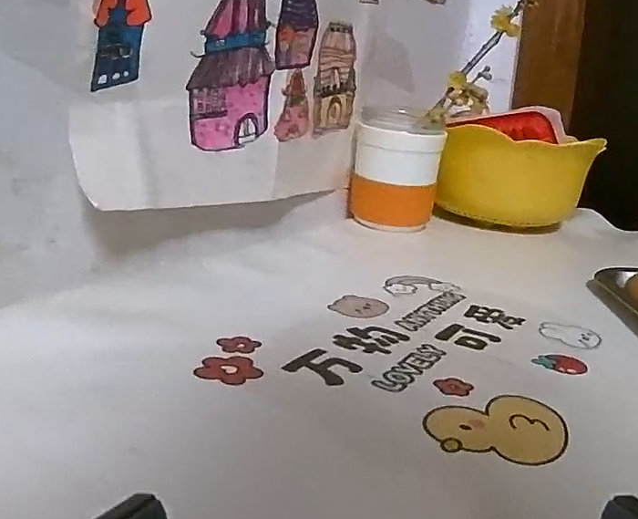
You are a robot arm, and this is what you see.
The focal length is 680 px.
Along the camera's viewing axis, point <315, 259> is 0.499 metres out.
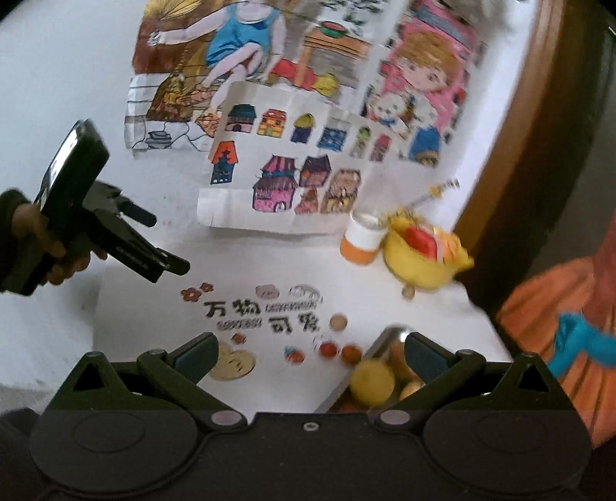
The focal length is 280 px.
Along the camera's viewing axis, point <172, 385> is 0.066 metres out.
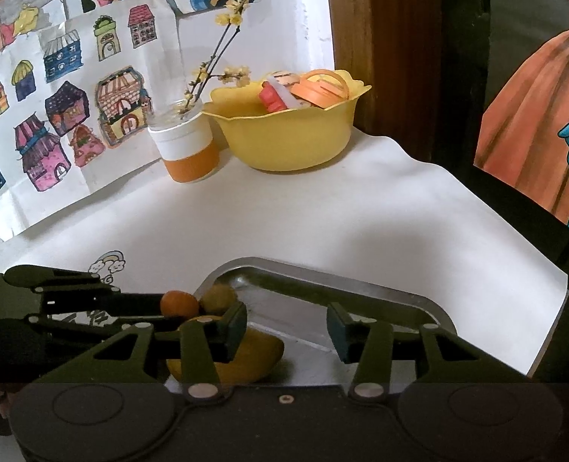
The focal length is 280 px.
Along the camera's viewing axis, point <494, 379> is 0.048 metres out.
